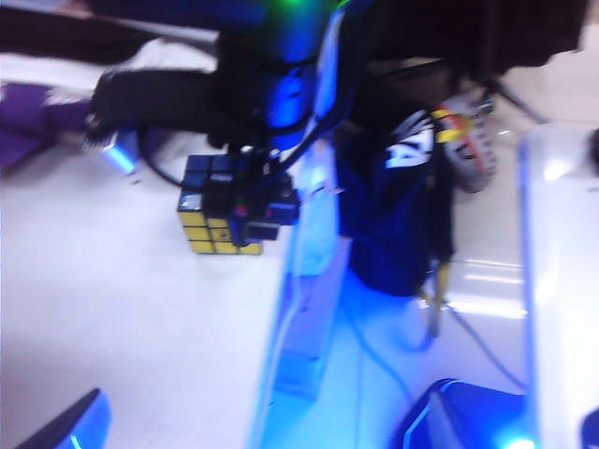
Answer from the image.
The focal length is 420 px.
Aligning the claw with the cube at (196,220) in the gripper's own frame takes 2.9 in to the left and 2.7 in down.
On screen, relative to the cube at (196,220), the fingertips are lower.
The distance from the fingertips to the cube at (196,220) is 9.1 in.
